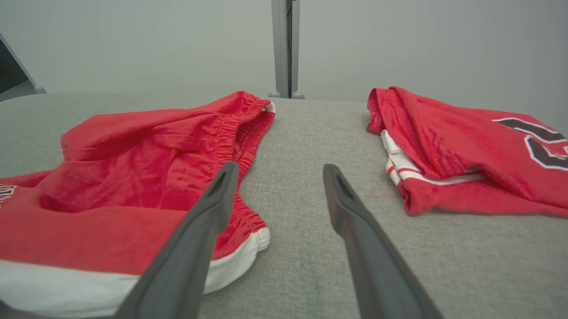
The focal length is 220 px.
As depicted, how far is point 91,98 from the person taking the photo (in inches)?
15.46

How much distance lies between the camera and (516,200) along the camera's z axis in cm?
17.5

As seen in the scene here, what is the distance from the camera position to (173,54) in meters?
0.645

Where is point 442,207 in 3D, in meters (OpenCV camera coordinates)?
(0.126, 0.040, 0.169)

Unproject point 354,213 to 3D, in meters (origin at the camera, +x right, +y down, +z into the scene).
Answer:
(0.026, 0.020, 0.077)

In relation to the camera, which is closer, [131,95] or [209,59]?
[131,95]

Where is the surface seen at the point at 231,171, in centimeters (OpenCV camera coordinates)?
(-2.3, 0.7, 9.7)

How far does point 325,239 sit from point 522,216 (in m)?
0.171

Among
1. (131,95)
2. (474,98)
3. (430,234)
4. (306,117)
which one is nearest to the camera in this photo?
(430,234)

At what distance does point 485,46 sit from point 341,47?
33.1 centimetres

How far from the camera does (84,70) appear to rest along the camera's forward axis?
0.743 metres

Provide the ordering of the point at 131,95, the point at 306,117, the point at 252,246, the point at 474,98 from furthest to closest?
the point at 474,98
the point at 131,95
the point at 306,117
the point at 252,246

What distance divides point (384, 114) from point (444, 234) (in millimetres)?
141

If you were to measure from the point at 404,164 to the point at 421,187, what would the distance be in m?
0.030

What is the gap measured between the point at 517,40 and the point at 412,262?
2.095 ft

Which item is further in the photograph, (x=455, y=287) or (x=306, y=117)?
(x=306, y=117)

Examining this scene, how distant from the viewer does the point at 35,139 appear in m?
0.278

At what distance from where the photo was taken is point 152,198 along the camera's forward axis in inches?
6.59

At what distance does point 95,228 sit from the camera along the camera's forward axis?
113 mm

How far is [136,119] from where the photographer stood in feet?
0.600

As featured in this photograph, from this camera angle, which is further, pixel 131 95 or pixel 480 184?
pixel 131 95

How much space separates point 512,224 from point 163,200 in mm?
277

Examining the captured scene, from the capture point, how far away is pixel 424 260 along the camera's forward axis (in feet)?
0.485
